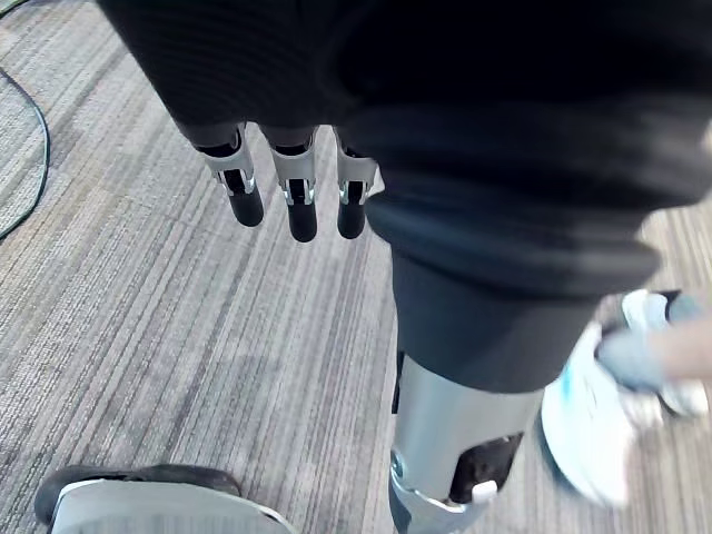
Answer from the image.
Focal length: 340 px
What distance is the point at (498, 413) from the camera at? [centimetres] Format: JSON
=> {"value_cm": 7.5}
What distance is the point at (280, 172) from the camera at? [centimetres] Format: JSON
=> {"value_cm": 14.6}
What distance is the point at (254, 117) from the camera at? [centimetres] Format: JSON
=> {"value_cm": 8.0}
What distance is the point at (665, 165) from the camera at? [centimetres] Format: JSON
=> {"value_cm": 5.1}
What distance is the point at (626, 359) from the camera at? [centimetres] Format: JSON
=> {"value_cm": 52.8}
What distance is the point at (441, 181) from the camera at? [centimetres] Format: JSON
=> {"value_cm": 5.7}
